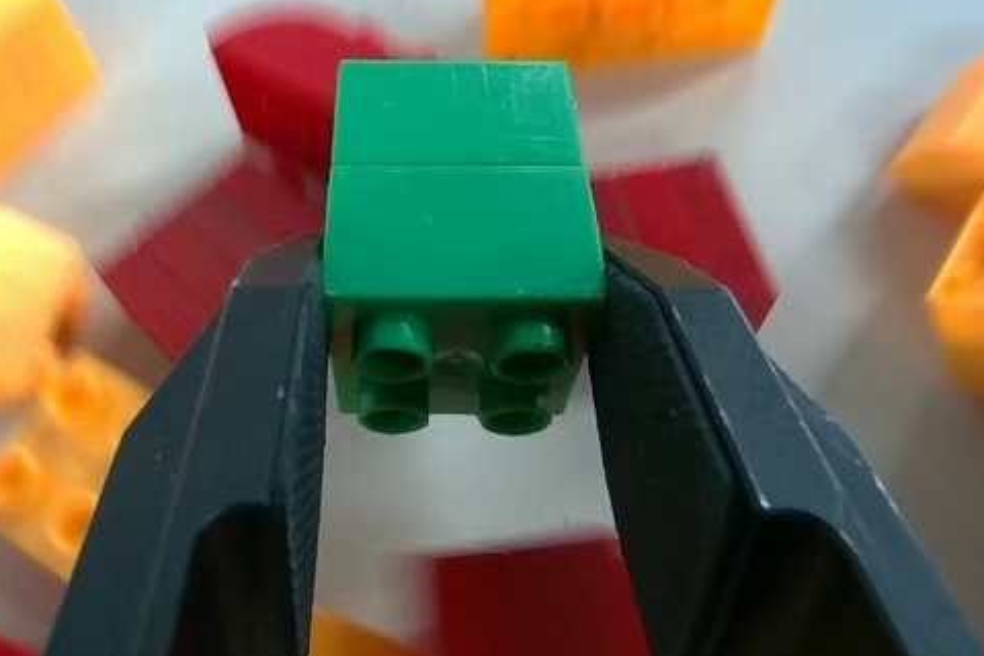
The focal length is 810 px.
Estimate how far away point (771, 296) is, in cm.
13.2
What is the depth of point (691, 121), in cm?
17.5
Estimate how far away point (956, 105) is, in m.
0.158
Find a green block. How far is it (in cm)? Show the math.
Pixel: (406, 113)
Opposite edges: (337, 113), (577, 113)
Size in the image = 577 - 337 = 240 px
True size ≈ 3.0 cm
Depth = focal length · true size / size in the image = 810 · 3.0 / 240 = 10.1 cm
